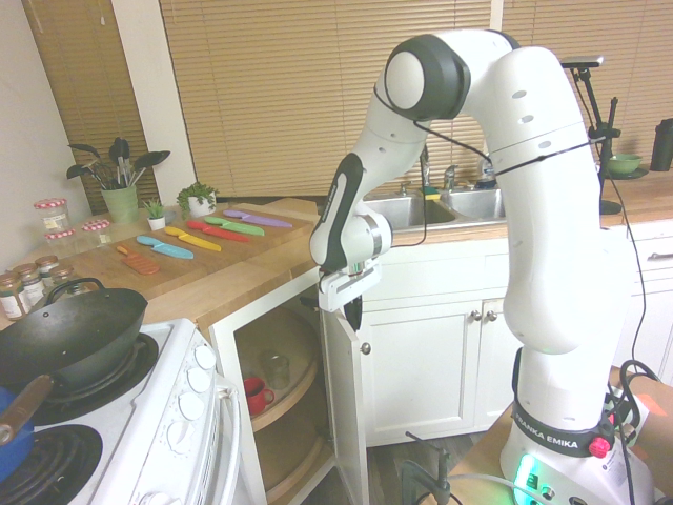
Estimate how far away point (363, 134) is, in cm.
71.9
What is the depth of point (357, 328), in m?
1.053
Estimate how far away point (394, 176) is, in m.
0.734
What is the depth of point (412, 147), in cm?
69.5
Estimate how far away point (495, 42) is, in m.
0.556
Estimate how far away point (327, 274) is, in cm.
94.8
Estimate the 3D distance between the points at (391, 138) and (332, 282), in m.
0.382
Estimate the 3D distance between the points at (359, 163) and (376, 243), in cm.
20.1
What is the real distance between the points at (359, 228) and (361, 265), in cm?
14.9
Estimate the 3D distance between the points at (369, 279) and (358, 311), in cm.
8.7
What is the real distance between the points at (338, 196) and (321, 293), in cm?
27.8
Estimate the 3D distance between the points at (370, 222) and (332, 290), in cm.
19.3
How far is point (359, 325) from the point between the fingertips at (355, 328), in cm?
1.5
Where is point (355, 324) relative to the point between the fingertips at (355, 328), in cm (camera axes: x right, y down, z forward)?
-0.1, -1.4, -1.9
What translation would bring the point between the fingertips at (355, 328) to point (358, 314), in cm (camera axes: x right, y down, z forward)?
0.4, -4.1, -2.1
